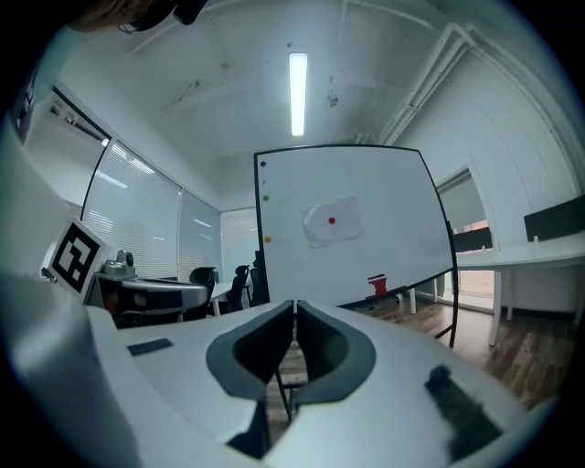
Any idea how wide the paper is?
7.9 inches
Find the depth of the paper.
25.6 inches
How long would a straight line from the whiteboard located at (392, 246) to the paper located at (340, 228) be?
11.8 inches
